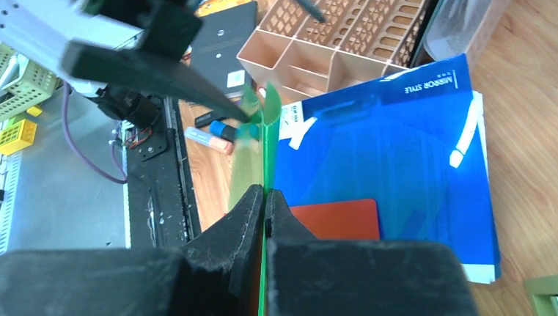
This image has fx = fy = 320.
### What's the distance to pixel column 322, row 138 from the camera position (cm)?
It's 46.1 cm away.

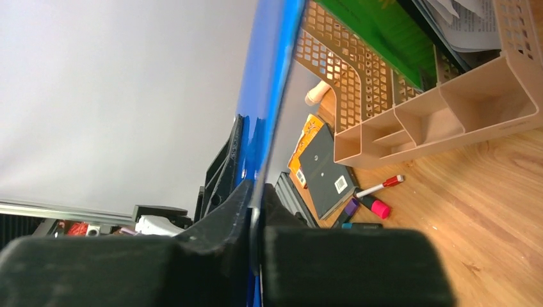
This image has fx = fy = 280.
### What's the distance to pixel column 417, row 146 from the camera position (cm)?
It's 45.5 cm away.

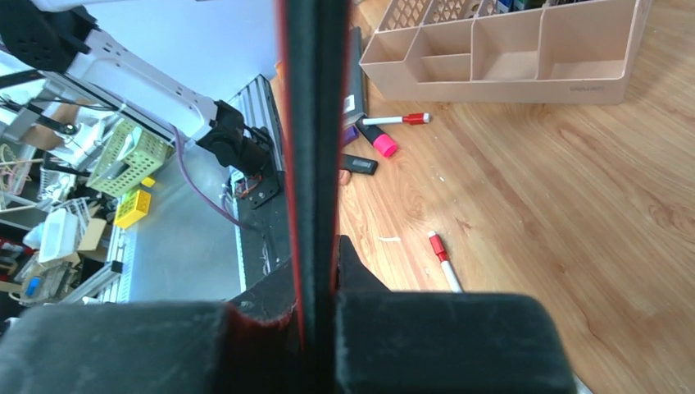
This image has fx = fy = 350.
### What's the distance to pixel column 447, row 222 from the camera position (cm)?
It's 43.9 cm away.

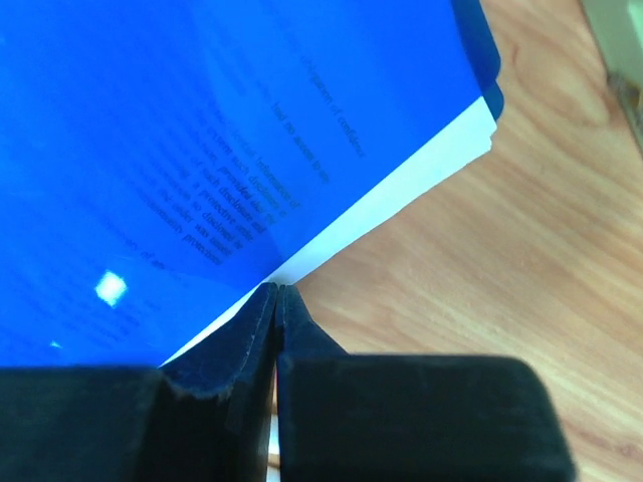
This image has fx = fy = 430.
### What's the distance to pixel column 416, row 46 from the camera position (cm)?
It's 11.6 cm away.

